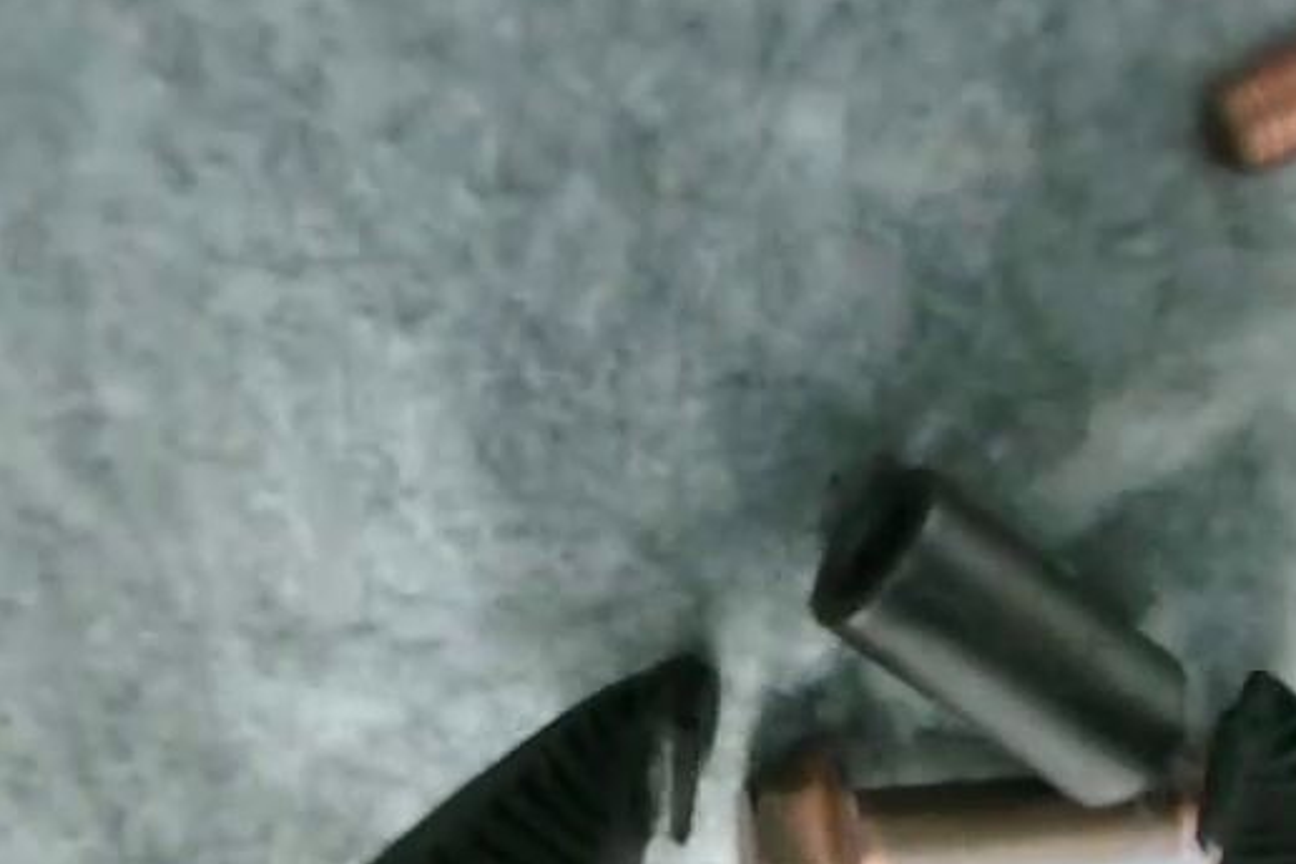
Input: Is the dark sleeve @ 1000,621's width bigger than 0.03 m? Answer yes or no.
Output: no
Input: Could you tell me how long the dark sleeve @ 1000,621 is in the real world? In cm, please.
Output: 3.8 cm
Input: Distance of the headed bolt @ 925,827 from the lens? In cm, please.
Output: 10.9 cm
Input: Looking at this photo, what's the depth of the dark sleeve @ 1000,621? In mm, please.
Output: 97 mm
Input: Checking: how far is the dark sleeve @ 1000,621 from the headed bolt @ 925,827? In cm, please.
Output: 2.5 cm
